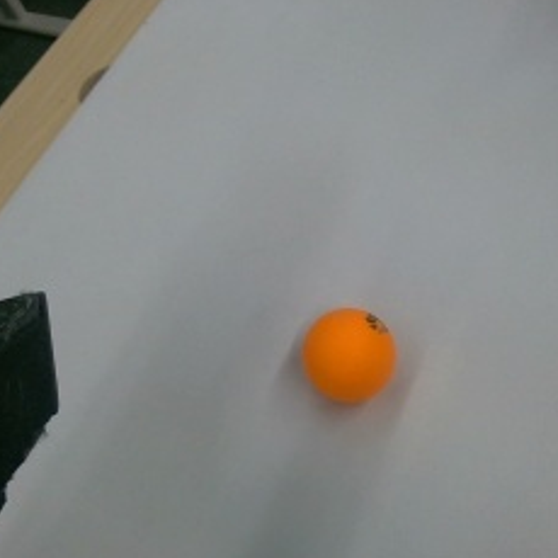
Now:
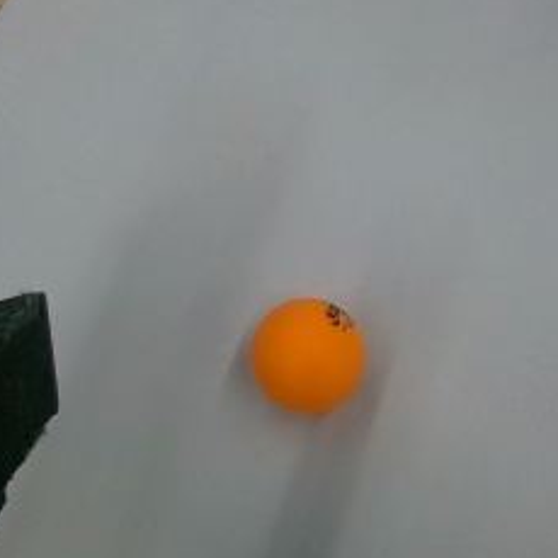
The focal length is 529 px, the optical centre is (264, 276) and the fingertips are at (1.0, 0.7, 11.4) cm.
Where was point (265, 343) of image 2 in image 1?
[313, 345]
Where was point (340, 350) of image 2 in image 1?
[376, 350]
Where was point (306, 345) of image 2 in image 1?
[346, 346]
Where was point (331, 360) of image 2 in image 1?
[367, 359]
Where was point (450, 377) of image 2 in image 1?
[468, 382]
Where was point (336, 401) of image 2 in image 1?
[370, 394]
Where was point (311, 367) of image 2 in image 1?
[350, 365]
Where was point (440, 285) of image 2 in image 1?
[463, 305]
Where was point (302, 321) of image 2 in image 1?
[344, 326]
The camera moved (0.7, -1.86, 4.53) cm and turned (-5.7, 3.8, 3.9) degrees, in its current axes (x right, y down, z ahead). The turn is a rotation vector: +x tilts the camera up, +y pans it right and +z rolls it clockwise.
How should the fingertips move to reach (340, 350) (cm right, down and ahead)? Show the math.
Match in image 1: (376, 350)
Lens distortion: small
Without the rotation = (376, 350) rotated by (5.7, -3.8, -3.9) degrees = (342, 290)
Shift in y = 290 − 350 = -60 px
Pixels from centre = 290 − 276 = 14 px
Depth = (focal length × move down − pixels from centre × move ahead) / shift = (529 × (-1.86) − 14 × 4.53) / (-60) = (-983.94 − 63.42) / (-60) = -1047.36 / (-60) = 17.5 cm
Right of the camera = (x − centre x) × depth / focal length = (340 − 264) × 17.5 / 529 = 2.5 cm
Down from the camera = (y − centre y) × depth / focal length = (350 − 276) × 17.5 / 529 = 2.4 cm
Offset = (right, down, depth) − fingertips = (2.5, 2.4, 17.5) − (1.0, 0.7, 11.4) = (1.5, 1.7, 6.1) cm
Between the fingers? no
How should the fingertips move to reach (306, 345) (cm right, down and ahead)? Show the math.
Match in image 1: (346, 346)
Lens distortion: small
Without the rotation = (346, 346) rotated by (5.7, -3.8, -3.9) degrees = (313, 288)
Shift in y = 288 − 345 = -57 px
Pixels from centre = 288 − 276 = 12 px
Depth = (focal length × move down − pixels from centre × move ahead) / shift = (529 × (-1.86) − 12 × 4.53) / (-57) = (-983.94 − 54.36) / (-57) = -1038.3 / (-57) = 18.2 cm
Right of the camera = (x − centre x) × depth / focal length = (306 − 264) × 18.2 / 529 = 1.4 cm
Down from the camera = (y − centre y) × depth / focal length = (345 − 276) × 18.2 / 529 = 2.4 cm
Offset = (right, down, depth) − fingertips = (1.4, 2.4, 18.2) − (1.0, 0.7, 11.4) = (0.4, 1.7, 6.8) cm
Between the fingers? no
